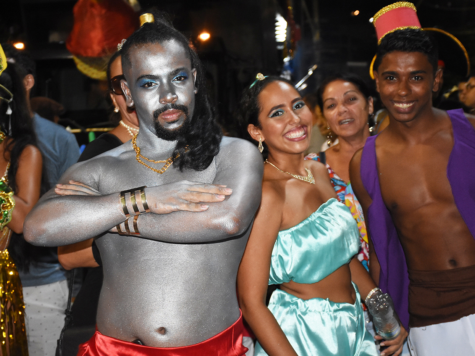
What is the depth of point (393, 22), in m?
2.600
